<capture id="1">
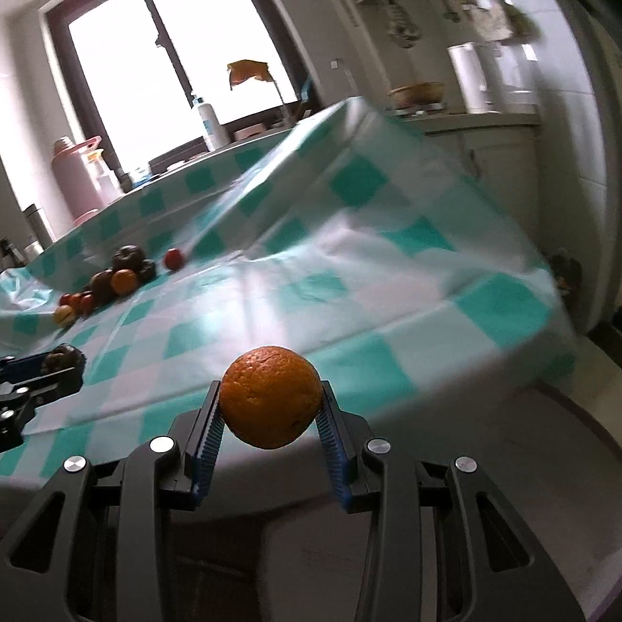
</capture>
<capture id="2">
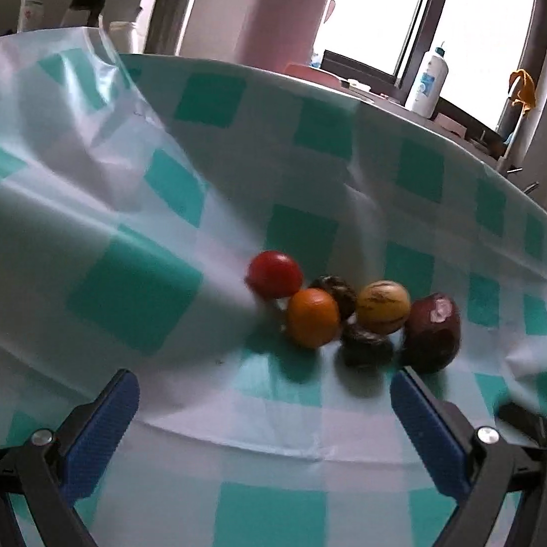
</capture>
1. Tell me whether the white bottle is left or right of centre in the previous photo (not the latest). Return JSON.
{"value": "left"}
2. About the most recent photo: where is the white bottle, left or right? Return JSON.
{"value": "right"}
